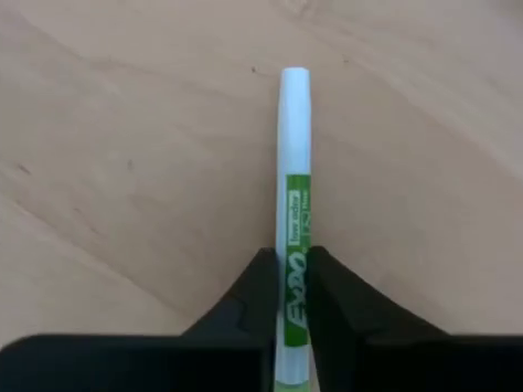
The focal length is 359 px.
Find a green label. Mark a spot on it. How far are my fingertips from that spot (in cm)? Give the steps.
Where the fingertips would meet: pixel (286, 262), depth ≈ 10.9 cm
Green label: pixel (297, 265), depth ≈ 9.9 cm
Ahead = object depth − fingertip depth = 9.9 − 10.9 = -1.0 cm
Right of the fingertips ≈ 0.2 cm
Down from the fingertips ≈ -0.1 cm
Total distance = √(ahead² + right² + down²) = √((-1.0)² + 0.2² + (-0.1)²) = 1.0 cm
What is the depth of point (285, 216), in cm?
10.3
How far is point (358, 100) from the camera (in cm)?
10.9
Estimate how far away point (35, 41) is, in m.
0.102
